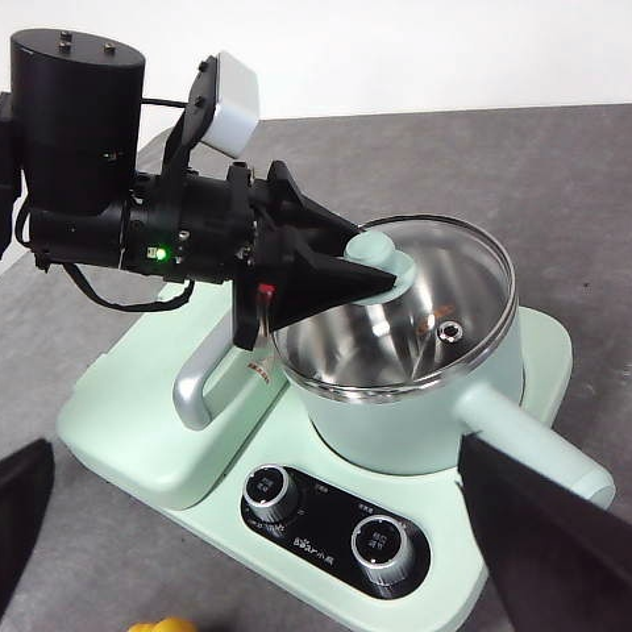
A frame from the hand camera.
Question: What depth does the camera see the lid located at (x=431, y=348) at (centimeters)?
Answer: 35.8cm

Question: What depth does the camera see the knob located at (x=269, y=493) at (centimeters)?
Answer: 39.3cm

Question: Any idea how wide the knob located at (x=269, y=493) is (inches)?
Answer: 1.3in

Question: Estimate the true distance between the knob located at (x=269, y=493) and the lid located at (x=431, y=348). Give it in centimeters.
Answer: 14.2cm

